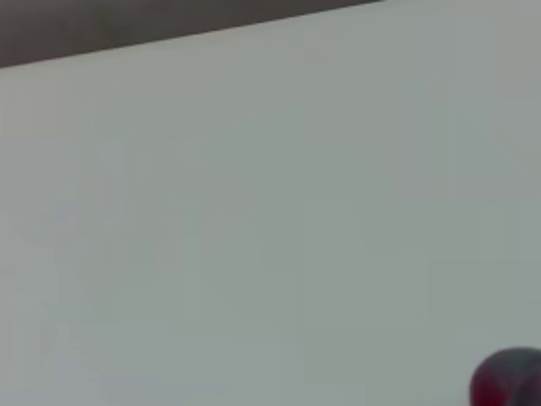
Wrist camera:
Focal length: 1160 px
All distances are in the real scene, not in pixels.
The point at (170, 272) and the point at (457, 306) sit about 0.088 m from each other.
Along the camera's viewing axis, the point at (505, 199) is 0.333 m out.
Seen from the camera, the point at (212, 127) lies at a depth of 0.405 m.
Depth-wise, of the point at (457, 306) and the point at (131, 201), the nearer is the point at (457, 306).
